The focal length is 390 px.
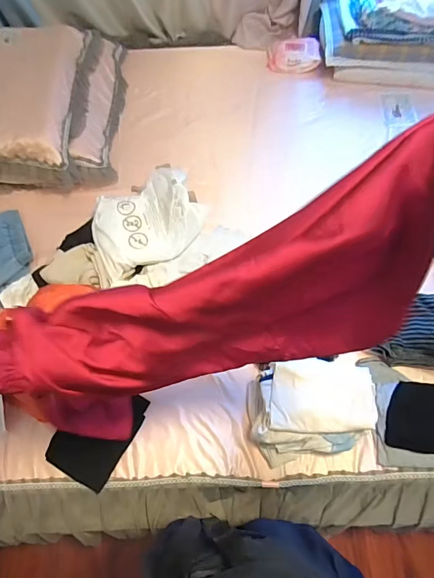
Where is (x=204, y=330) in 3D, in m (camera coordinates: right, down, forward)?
(-0.018, 0.057, 0.476)

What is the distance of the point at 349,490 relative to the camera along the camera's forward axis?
98.1 centimetres

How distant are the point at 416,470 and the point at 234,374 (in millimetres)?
523

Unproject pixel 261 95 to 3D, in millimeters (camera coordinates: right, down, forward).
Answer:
(156, -717, 1661)

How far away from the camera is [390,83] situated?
5.564ft

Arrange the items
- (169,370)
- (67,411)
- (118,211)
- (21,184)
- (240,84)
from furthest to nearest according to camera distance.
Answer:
(240,84)
(21,184)
(118,211)
(67,411)
(169,370)

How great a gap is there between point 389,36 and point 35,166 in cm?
133.0

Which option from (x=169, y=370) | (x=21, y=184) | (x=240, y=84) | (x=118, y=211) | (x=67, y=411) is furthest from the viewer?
(x=240, y=84)

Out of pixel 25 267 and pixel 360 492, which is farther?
pixel 25 267

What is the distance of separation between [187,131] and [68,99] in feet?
1.39

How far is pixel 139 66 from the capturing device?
1820 mm

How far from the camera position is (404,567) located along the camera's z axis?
4.076 ft

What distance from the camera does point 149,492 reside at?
3.117 ft

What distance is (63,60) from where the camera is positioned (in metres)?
1.48

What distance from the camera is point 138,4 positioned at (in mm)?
1732

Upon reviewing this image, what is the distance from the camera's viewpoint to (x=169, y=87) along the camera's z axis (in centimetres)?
174.9

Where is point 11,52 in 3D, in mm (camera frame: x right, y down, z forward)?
(-739, -815, 1481)

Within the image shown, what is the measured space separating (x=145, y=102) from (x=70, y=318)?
1368 mm

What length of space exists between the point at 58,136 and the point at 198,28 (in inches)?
35.17

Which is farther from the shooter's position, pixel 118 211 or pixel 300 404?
pixel 118 211

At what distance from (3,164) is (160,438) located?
1.01 meters

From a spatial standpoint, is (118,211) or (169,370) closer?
(169,370)

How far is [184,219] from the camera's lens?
121.2 centimetres
